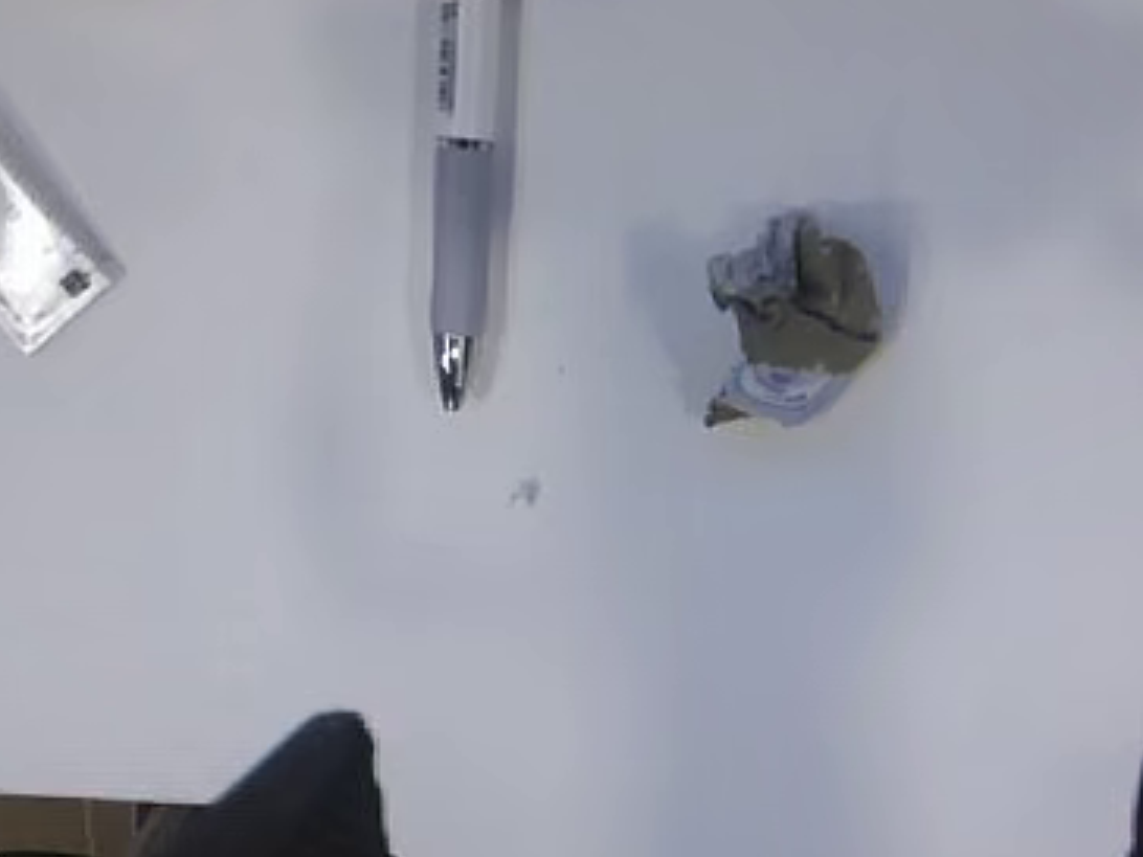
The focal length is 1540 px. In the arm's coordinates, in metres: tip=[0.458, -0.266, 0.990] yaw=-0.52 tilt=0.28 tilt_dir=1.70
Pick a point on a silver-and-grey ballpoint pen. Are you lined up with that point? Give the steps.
Silver-and-grey ballpoint pen: at (466, 221)
Going straight down, the gripper lands at: (899, 358)
Offset right in the image ≈ -0.089 m
Offset up in the image ≈ 0.027 m
Image right, in the arm's axes = (cos(yaw), sin(yaw)) = (cos(-0.52), sin(-0.52)) = (0.868, -0.497)
Image up, in the arm's axes = (-sin(yaw), cos(yaw)) = (0.497, 0.868)
Move = offset right × image right + offset up × image up = -0.089 × (0.868, -0.497) + 0.027 × (0.497, 0.868) = (-0.064, 0.068) m
Target = tip + move = (0.458, -0.266) + (-0.064, 0.068) = (0.394, -0.198) m
Length of the move = √((-0.064)² + 0.068²) = 0.093 m
Lined up (within 0.02 m)? 0.093 ≥ 0.02, so no
